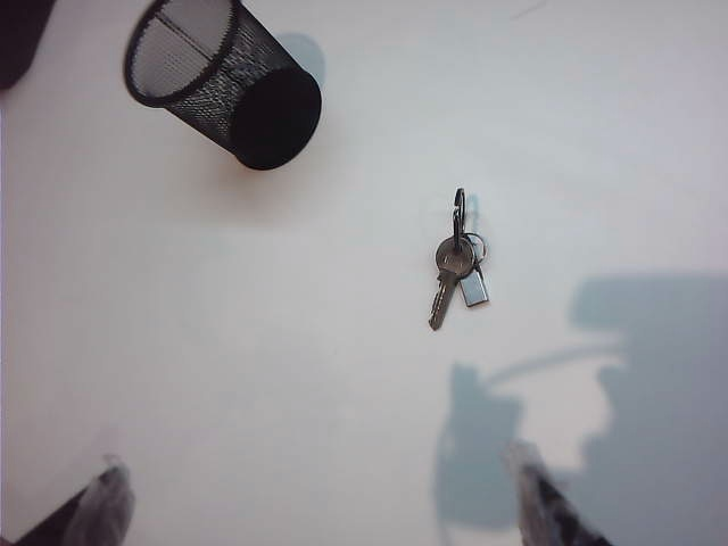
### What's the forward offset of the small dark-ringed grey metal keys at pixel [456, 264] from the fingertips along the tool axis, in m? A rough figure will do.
0.19 metres.

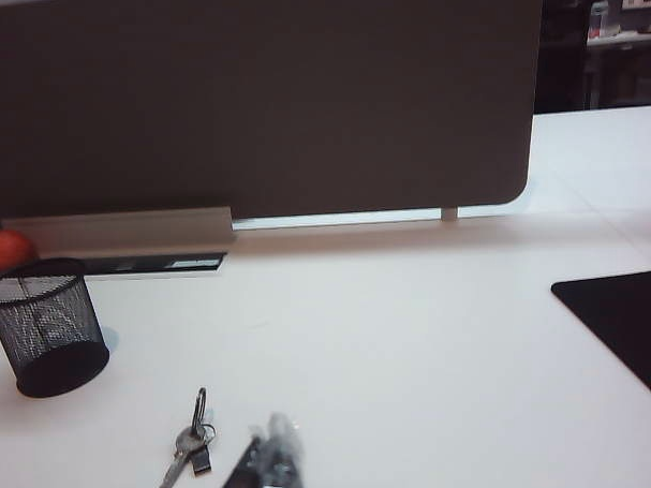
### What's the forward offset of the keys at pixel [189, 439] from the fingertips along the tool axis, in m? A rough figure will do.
0.18 metres.

